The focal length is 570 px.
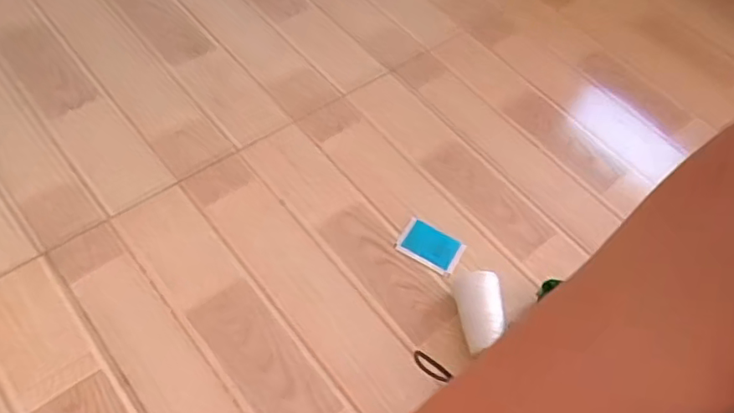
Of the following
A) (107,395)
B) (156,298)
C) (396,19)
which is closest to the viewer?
(107,395)

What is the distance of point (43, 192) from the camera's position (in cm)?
79.3

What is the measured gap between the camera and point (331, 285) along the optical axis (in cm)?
75.7

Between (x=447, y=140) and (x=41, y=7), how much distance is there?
73.3 cm

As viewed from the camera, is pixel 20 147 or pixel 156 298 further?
pixel 20 147

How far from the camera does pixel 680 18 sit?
889 mm

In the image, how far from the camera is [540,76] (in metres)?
0.967

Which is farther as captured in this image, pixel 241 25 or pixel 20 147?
pixel 241 25

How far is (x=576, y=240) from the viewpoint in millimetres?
789

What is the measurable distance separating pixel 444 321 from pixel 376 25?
57.1 cm

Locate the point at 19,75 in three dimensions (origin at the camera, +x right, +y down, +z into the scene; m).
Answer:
(-0.539, -0.203, 0.903)

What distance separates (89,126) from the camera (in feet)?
2.835

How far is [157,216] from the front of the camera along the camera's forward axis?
0.789 m

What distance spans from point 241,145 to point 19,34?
0.438 metres

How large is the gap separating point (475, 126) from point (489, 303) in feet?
1.058

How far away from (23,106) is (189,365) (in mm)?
495

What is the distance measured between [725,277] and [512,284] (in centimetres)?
60.9

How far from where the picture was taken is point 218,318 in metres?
0.718

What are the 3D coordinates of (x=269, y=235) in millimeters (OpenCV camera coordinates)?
(-134, 40, 792)

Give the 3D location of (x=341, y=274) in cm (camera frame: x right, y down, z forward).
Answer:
(-3.5, 9.2, 76.8)

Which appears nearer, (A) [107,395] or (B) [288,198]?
(A) [107,395]

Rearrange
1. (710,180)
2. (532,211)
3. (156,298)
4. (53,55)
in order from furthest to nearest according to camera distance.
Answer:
(53,55), (532,211), (156,298), (710,180)

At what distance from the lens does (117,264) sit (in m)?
0.750
